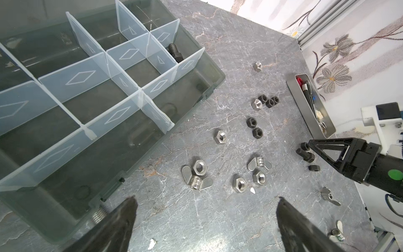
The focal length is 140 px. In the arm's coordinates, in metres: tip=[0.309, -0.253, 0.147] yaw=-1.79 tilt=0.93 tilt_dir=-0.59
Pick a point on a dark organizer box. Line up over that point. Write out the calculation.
Dark organizer box: at (196, 72)
Where the gripper would land: (163, 193)
Error right in the picture ≈ 0.046 m
Error up in the picture ≈ 0.222 m
Picture right, in the arm's axes = (cos(yaw), sin(yaw)) = (cos(-1.79), sin(-1.79)) = (-0.217, -0.976)
Picture up, in the arm's axes = (-sin(yaw), cos(yaw)) = (0.976, -0.217)
Move = error right * picture right + error up * picture up = 0.046 * (-0.217, -0.976) + 0.222 * (0.976, -0.217) = (0.207, -0.093) m
Goal = tip + move = (0.309, -0.253) + (0.207, -0.093) = (0.516, -0.346) m
Length of the move = sqrt(0.207^2 + (-0.093)^2) = 0.227 m
Lined up before moving (within 0.02 m)? 0.227 >= 0.02, so no
